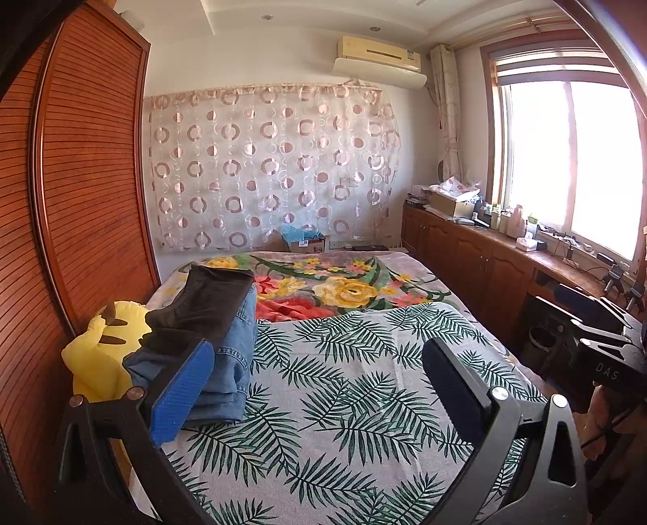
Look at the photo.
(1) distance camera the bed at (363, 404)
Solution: around 322 mm
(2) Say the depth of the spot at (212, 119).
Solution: around 1619 mm
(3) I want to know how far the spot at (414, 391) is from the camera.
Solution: around 336 mm
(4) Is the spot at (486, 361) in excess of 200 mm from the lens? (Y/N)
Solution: Y
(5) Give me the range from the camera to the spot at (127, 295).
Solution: around 841 mm
